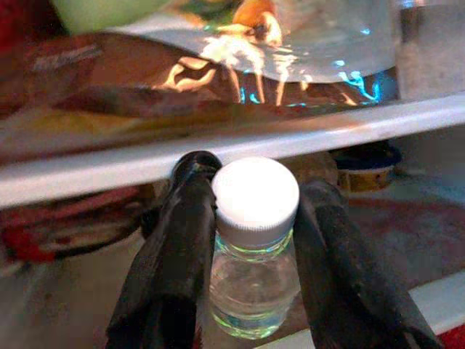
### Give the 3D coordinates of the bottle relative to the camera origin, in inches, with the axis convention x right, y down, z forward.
(0.3, 1.7, 4.6)

